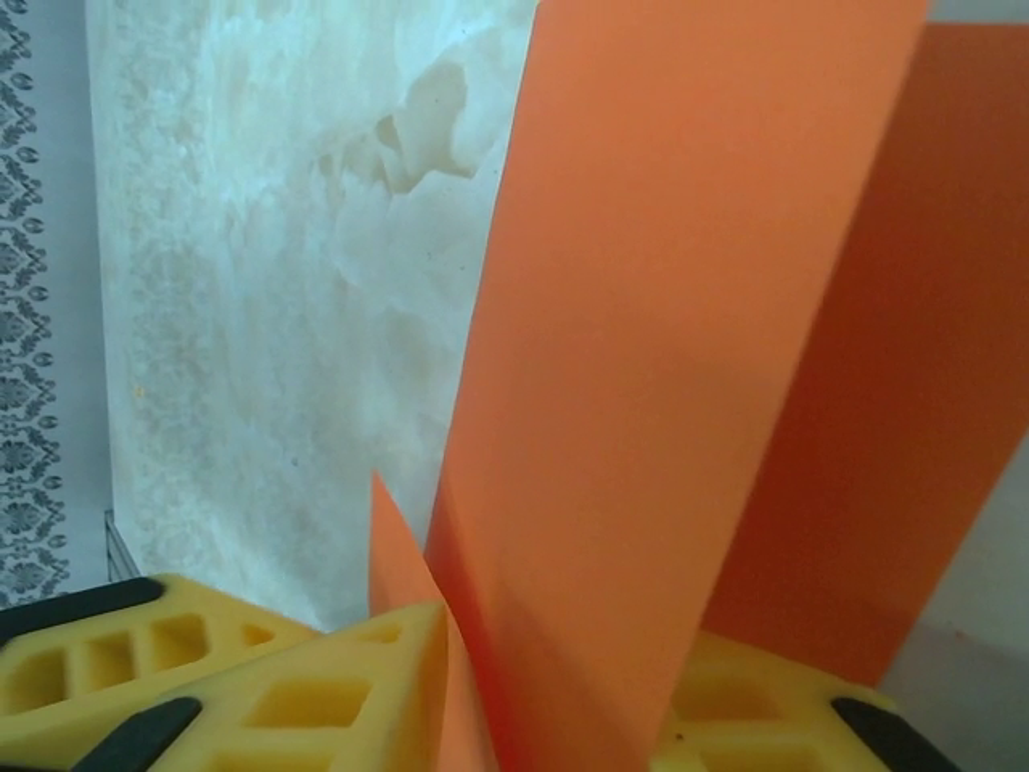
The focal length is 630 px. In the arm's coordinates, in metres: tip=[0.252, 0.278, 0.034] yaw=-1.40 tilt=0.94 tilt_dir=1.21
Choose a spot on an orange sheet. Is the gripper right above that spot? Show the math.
Orange sheet: at (906, 417)
Going straight down, the gripper lands at: (633, 591)
Offset right in the picture ≈ 0.043 m
Offset up in the picture ≈ 0.032 m
Picture right, in the arm's axes = (cos(yaw), sin(yaw)) = (cos(-1.40), sin(-1.40)) = (0.170, -0.985)
Picture up, in the arm's axes = (-sin(yaw), cos(yaw)) = (0.985, 0.170)
Move = offset right × picture right + offset up × picture up = 0.043 × (0.170, -0.985) + 0.032 × (0.985, 0.170) = (0.039, -0.037) m
Goal = tip + move = (0.252, 0.278) + (0.039, -0.037) = (0.291, 0.241) m
Distance to move = √(0.039² + (-0.037)²) = 0.054 m
Lined up (within 0.02 m)? 0.054 ≥ 0.02, so no
